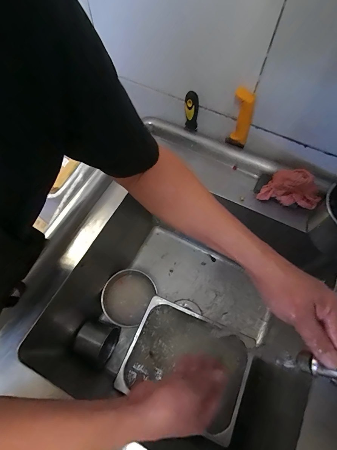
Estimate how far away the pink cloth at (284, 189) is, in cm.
59.0
